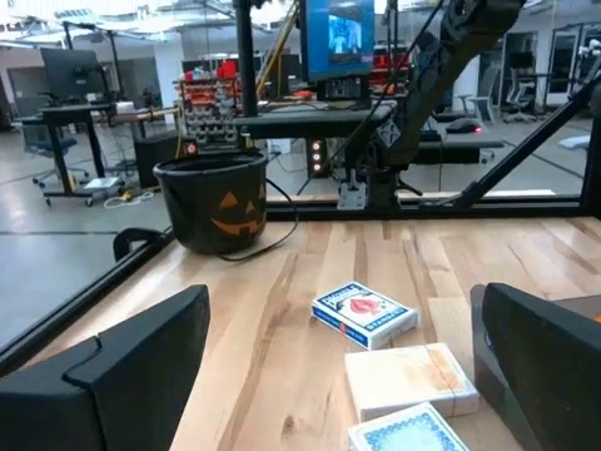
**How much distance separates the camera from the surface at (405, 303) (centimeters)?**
45.8cm

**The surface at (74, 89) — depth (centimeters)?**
396.8cm

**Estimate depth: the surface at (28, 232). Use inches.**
132.3in

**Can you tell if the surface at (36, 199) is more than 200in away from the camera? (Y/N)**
N

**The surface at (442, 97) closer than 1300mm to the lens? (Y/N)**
Y

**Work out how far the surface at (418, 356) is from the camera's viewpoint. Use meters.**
0.347m

